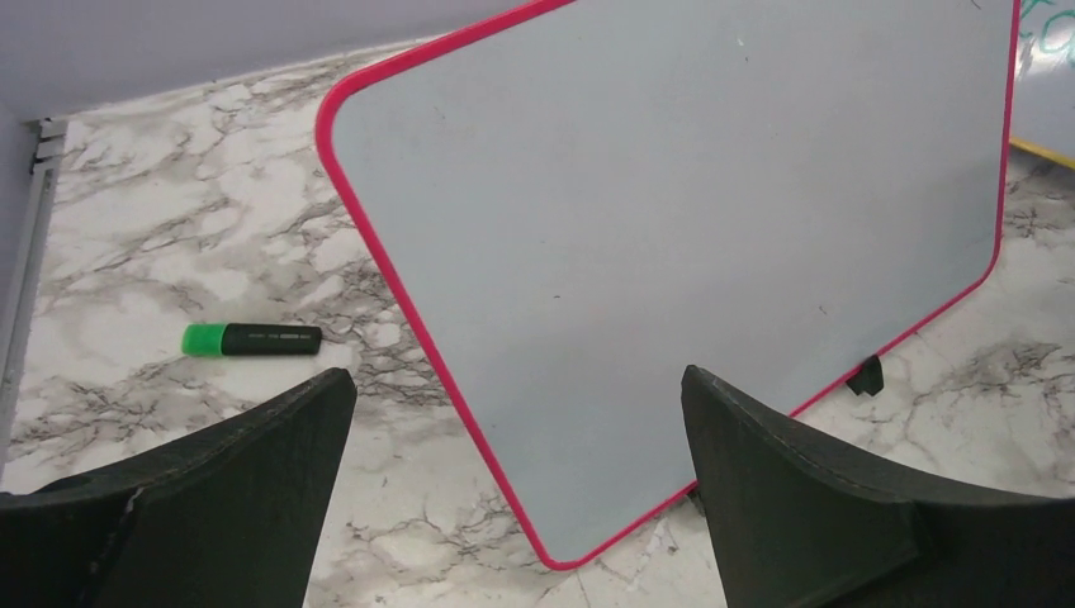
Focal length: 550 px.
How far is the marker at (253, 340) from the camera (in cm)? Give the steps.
True size ≈ 10.7 cm
Endpoints: (183, 340), (321, 340)
Apparent size = 321 - 183 = 138 px
Depth = focal length * true size / apparent size = 550 * 10.7 / 138 = 42.6 cm
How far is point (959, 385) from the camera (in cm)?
41.8
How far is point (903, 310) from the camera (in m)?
0.40
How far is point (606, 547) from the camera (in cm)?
34.7
